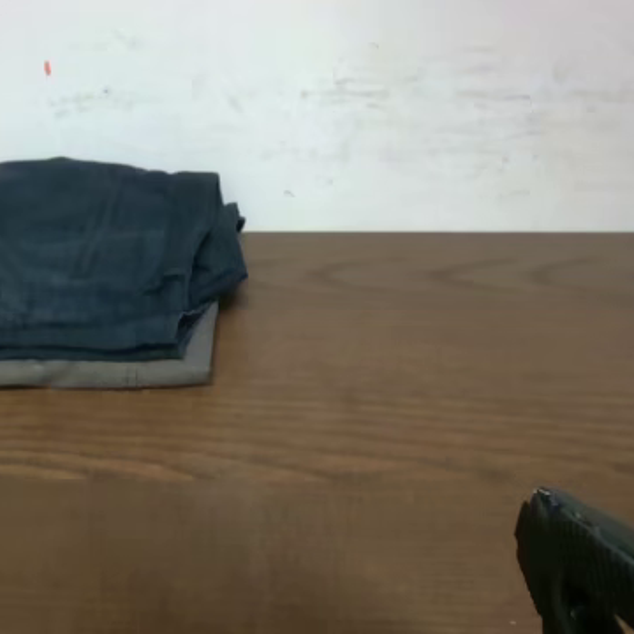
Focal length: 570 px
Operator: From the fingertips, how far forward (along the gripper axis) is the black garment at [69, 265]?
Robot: 35 cm in the pointing direction.
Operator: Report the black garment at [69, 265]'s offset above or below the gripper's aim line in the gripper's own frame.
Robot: You'd move 9 cm down.
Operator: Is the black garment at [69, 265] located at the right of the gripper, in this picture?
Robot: No
